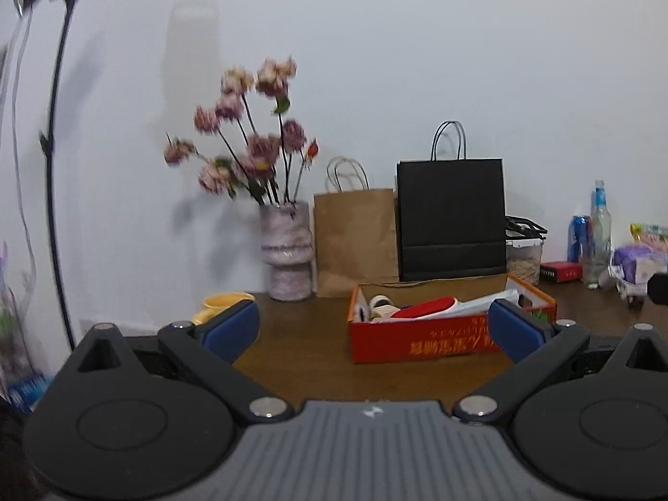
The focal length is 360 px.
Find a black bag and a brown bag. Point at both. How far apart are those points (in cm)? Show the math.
Black bag: pixel (449, 202), depth: about 83.8 cm
Brown bag: pixel (356, 247), depth: about 88.6 cm
Difference across the image: about 24.9 cm
Depth difference = 88.6 - 83.8 = 4.8 cm
Total distance = sqrt(difference across the image^2 + depth difference^2) = sqrt(24.9^2 + 4.8^2) = 25.4 cm
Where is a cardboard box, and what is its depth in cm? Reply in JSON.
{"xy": [401, 341], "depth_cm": 50.5}
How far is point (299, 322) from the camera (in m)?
0.701
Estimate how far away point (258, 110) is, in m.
0.943
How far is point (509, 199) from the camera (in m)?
0.945
